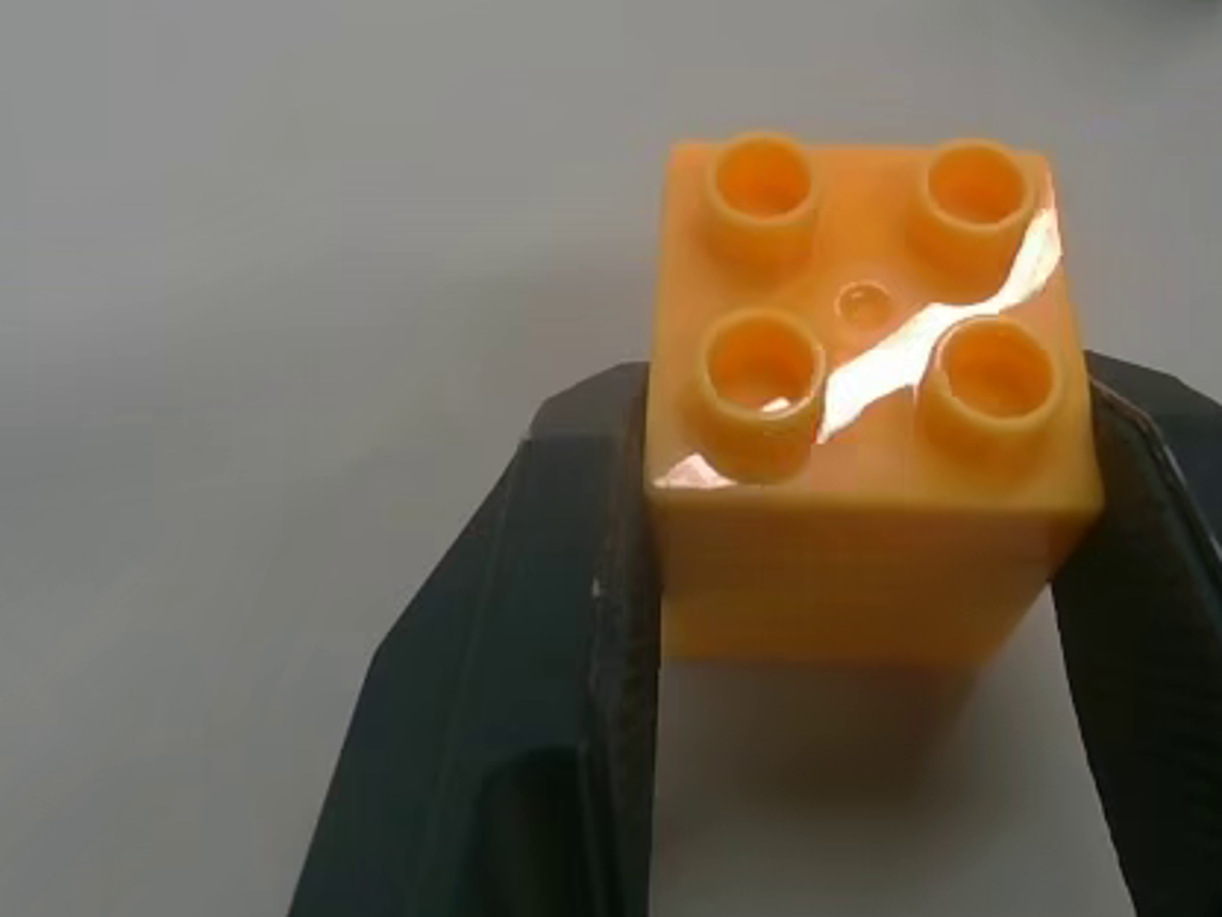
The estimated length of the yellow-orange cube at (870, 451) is 0.04 meters.
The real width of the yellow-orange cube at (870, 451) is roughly 0.03 meters.
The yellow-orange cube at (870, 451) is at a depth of 0.08 meters.
